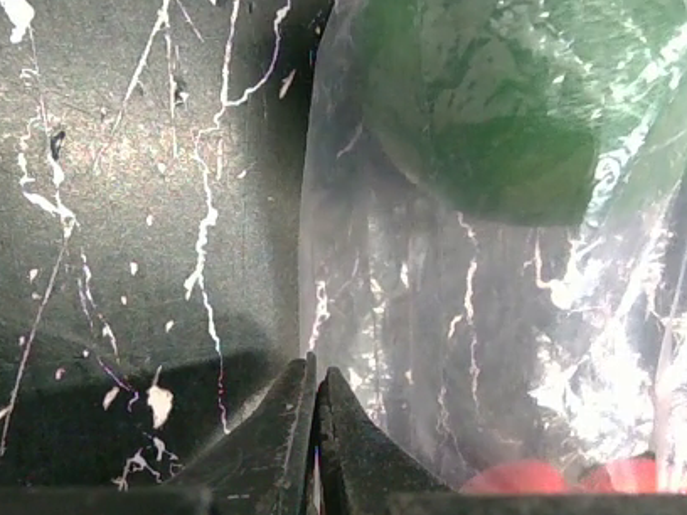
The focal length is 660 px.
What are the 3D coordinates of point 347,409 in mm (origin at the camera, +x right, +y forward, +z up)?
(1, 110, -26)

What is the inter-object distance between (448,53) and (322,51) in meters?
0.04

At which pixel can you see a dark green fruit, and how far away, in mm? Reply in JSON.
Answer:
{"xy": [537, 74], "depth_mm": 125}

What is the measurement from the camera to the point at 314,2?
0.15 m

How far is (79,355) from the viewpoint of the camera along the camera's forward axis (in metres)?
0.13

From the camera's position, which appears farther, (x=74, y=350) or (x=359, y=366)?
(x=359, y=366)

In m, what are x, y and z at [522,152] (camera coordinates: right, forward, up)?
(0.035, 0.131, 0.020)

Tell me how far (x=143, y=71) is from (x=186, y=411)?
73mm

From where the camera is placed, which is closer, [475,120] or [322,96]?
[475,120]

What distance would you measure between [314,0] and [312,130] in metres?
0.03

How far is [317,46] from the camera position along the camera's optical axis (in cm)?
15.6

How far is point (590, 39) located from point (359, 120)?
5.1 centimetres

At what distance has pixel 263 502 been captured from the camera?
72 millimetres

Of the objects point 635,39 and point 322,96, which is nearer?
point 635,39

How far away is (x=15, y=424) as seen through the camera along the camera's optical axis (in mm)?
126

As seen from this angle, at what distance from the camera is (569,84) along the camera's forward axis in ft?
0.41

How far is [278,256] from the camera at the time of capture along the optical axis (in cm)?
15.5

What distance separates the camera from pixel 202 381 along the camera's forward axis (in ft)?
0.48
